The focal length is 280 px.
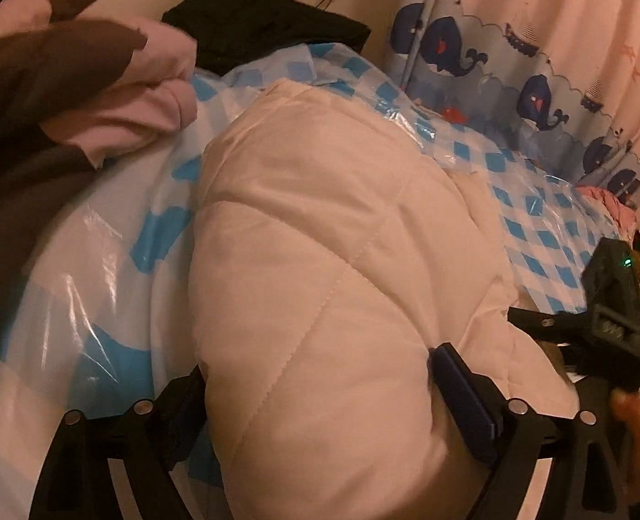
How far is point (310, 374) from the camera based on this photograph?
83mm

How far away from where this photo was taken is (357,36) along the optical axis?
0.603 metres

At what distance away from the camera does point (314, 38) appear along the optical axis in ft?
1.712

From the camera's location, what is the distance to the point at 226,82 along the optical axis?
0.468 m

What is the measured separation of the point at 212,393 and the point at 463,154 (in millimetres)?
732

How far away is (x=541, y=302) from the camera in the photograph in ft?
1.133

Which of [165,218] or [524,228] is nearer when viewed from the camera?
[165,218]

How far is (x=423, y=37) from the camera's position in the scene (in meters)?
0.665

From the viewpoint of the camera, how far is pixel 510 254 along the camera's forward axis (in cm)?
42.7

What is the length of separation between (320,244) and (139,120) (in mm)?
168

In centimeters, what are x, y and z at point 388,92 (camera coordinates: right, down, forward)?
(17.0, -42.8, 62.0)

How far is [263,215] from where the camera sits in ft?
0.362

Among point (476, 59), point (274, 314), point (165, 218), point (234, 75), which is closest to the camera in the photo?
point (274, 314)

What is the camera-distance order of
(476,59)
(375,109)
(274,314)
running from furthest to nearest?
(476,59)
(375,109)
(274,314)

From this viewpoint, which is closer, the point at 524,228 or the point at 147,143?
the point at 147,143

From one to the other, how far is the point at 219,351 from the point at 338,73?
0.654 m

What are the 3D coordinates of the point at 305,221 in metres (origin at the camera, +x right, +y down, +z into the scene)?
(-0.005, -0.015, 0.110)

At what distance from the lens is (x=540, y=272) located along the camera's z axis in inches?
16.64

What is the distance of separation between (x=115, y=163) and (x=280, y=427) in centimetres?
21.1

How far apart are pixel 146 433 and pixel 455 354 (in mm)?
112

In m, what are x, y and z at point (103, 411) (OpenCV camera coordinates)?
(-0.125, 0.084, 0.110)

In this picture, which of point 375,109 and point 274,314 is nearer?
point 274,314
